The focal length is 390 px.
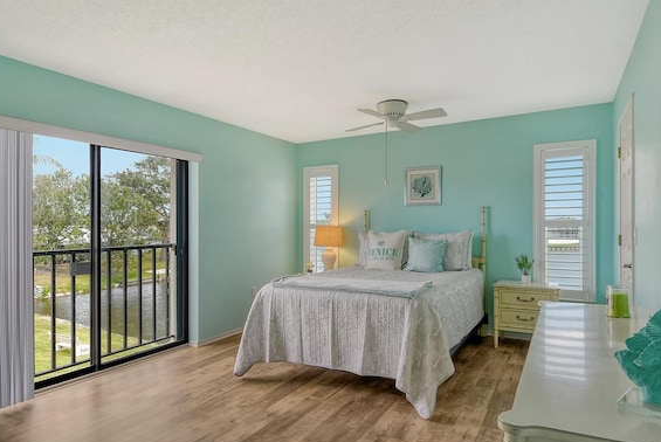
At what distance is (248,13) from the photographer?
2.19 metres

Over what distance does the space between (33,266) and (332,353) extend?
91.4 inches

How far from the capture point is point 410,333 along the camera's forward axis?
2.60m

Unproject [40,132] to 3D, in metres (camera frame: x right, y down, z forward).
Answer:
(-2.11, -0.64, 2.92)

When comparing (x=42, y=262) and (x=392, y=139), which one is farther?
(x=392, y=139)

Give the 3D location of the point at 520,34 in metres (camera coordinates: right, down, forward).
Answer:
(1.19, -1.17, 2.40)

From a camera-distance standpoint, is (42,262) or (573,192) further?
(573,192)

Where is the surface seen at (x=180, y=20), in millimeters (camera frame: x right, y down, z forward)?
(-858, -1153, 2278)

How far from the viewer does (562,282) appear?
3921 mm

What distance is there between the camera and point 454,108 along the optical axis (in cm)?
394

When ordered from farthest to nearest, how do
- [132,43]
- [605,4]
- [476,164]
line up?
1. [476,164]
2. [132,43]
3. [605,4]

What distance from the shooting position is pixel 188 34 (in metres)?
2.45

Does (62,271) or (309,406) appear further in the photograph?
(62,271)

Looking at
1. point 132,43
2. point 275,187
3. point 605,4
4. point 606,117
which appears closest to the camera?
point 605,4

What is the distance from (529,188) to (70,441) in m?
4.36

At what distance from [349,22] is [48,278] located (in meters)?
3.01

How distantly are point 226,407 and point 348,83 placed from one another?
2.64m

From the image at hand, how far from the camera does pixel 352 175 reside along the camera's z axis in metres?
5.25

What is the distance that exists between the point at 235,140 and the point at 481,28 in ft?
10.2

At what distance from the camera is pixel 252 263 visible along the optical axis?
16.0ft

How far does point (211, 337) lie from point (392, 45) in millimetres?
3439

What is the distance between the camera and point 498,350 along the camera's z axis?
12.5 feet

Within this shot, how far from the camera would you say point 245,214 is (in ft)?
15.7
